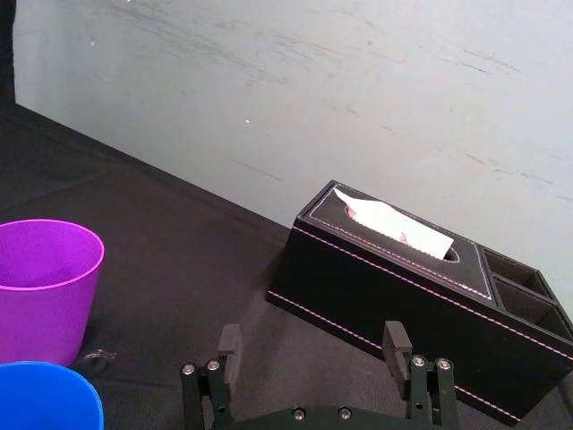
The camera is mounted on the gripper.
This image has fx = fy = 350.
closer to viewer the spot at pixel (110, 68) vs the spot at pixel (116, 349): the spot at pixel (116, 349)
the spot at pixel (547, 162) observed depth: 22.7 in
distance between the spot at pixel (43, 249) and the spot at pixel (210, 148): 22.6 in
